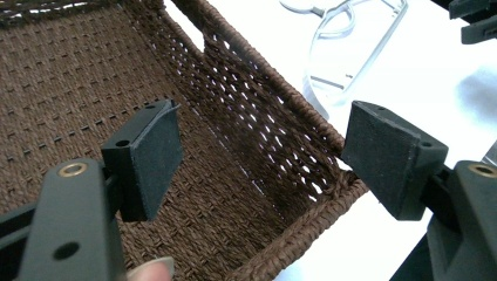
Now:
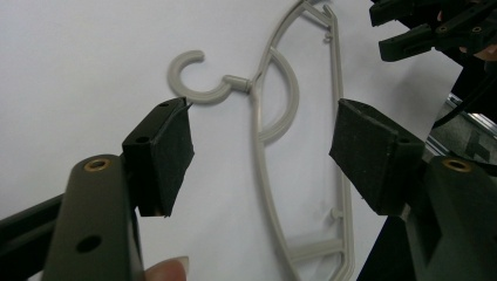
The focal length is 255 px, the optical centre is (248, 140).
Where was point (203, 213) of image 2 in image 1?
[344, 125]
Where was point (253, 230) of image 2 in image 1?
hidden
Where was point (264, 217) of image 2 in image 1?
hidden
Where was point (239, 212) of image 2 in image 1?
hidden
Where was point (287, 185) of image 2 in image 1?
hidden
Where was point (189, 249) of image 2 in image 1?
hidden
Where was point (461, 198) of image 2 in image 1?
on the gripper
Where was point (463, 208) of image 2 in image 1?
on the gripper
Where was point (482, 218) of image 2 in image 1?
on the gripper
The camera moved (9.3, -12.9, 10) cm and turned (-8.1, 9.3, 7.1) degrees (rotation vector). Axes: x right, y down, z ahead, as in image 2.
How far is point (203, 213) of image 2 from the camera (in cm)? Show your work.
Match in image 1: (344, 125)
Lens distortion: small
Corrected for the turn = (344, 125) rotated by (8.1, -9.3, -7.1) degrees = (296, 81)
Shift in y = 81 - 213 = -132 px
Pixels from centre = 81 - 140 = -59 px
Depth = (focal length * move down - pixels from centre * move ahead) / shift = (255 * (-12.9) - (-59) * 10) / (-132) = (-3289.5 - (-590)) / (-132) = -2699.5 / (-132) = 20.5 cm
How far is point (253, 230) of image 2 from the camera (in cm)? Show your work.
Match in image 1: hidden, so can't triangulate
Depth by eye: about 20.7 cm
